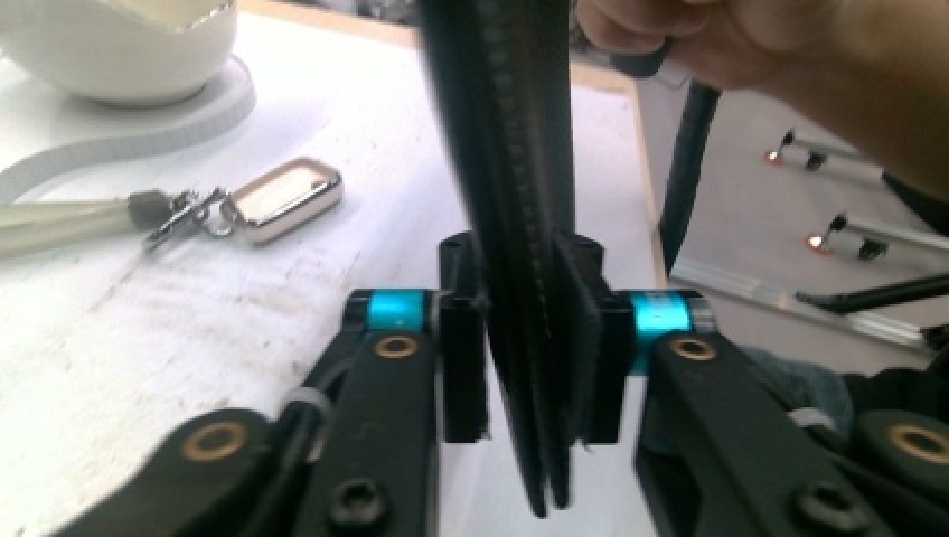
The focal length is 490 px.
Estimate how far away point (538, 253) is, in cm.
8.1
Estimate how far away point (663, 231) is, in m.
0.320
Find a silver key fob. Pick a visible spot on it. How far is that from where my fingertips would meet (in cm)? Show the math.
Where the fingertips would meet: at (516, 300), depth: about 11.4 cm
Silver key fob: at (298, 189), depth: about 27.7 cm
Ahead = object depth - fingertip depth = 27.7 - 11.4 = 16.3 cm
Right of the fingertips: about -11.0 cm
Down from the fingertips: about -5.3 cm
Distance = sqrt(ahead^2 + right^2 + down^2) = sqrt(16.3^2 + (-11.0)^2 + (-5.3)^2) = 20.4 cm
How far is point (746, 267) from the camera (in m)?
1.435
